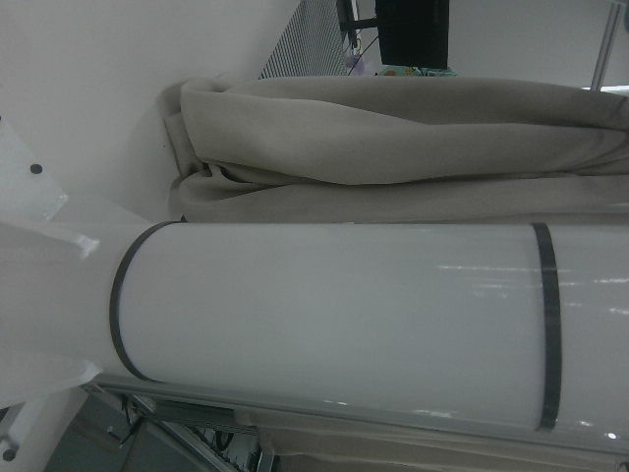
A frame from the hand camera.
Q1. What's the range from the camera to the spot at pixel x=56, y=345? Tell me briefly.
A1. Estimated at 322 millimetres.

Q2. Seen from the camera, which is farther off, the spot at pixel x=257, y=36 or the spot at pixel x=586, y=136? Answer in a sentence.
A2. The spot at pixel x=257, y=36 is deeper.

Q3. Let me know the depth of the spot at pixel x=222, y=22. Answer in a sentence.
A3. I'd estimate 831 millimetres.

Q4. Does the spot at pixel x=208, y=247 fall at a range of less than 200 millimetres from the camera?
A4. No

Q5. Guess how far the spot at pixel x=506, y=115 is from the lens. Answer in a sentence.
A5. The depth is 634 millimetres.

Q6. distance between the spot at pixel x=208, y=247 and the spot at pixel x=506, y=115? Tell me briefly.
A6. roughly 502 millimetres

Q7. how far the spot at pixel x=586, y=136 from the spot at pixel x=56, y=345
Answer in a sentence.
A7. It's about 650 millimetres.

Q8. The spot at pixel x=18, y=370 is how far from the spot at pixel x=222, y=22? Tell me briefly.
A8. 701 millimetres or so.

